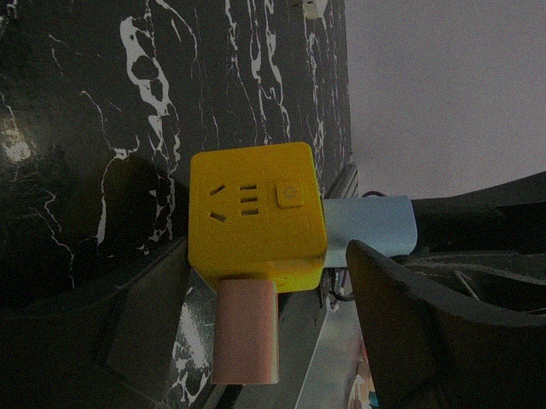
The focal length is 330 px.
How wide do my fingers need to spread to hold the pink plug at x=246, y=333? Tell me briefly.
Roughly 0.026 m.
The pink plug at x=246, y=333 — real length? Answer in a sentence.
I'd guess 0.041 m.
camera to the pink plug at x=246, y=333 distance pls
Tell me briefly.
Around 0.135 m.
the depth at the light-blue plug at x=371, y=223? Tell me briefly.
Roughly 0.155 m from the viewpoint.
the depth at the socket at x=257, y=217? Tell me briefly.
0.143 m, roughly.
